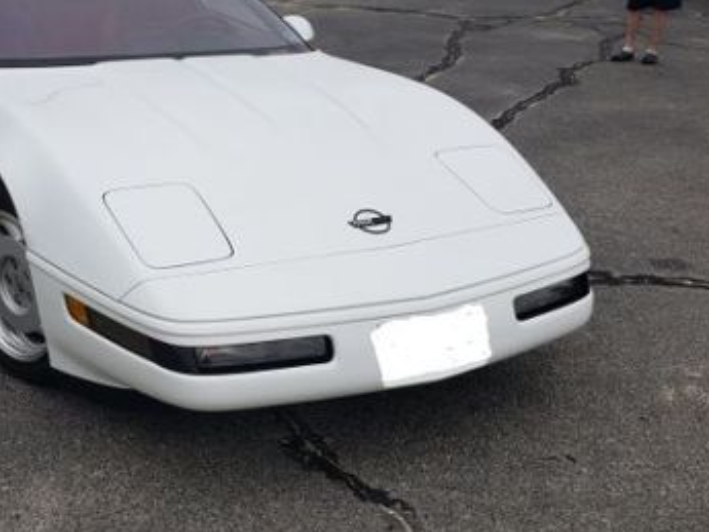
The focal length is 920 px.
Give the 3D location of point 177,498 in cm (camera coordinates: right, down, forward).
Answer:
(-41, 54, 213)

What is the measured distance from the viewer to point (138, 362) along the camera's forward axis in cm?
202

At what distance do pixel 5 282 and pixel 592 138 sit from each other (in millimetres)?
3869

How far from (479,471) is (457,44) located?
21.8 feet

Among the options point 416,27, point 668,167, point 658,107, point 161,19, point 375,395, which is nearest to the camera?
point 375,395

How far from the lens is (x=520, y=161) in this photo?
278cm

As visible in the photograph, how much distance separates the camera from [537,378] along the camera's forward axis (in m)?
2.76

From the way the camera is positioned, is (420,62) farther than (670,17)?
No

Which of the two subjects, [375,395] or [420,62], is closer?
[375,395]

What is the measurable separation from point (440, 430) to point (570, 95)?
457 centimetres

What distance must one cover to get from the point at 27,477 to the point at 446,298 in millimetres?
1079

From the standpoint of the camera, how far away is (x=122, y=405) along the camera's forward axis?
2262mm

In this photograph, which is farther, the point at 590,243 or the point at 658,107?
the point at 658,107

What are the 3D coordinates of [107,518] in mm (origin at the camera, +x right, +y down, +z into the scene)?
(-553, 569, 2034)

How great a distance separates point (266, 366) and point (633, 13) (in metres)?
6.57

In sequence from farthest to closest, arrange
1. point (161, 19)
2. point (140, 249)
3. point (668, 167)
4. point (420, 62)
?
1. point (420, 62)
2. point (668, 167)
3. point (161, 19)
4. point (140, 249)

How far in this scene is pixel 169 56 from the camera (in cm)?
317

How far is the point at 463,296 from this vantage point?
216cm

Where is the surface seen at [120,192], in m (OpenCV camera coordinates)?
(-0.57, -0.18, 2.18)

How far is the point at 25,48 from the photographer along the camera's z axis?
118 inches

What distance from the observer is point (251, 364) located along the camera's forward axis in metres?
2.00

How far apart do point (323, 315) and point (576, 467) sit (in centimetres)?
80

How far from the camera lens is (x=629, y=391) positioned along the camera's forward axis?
2.75 metres
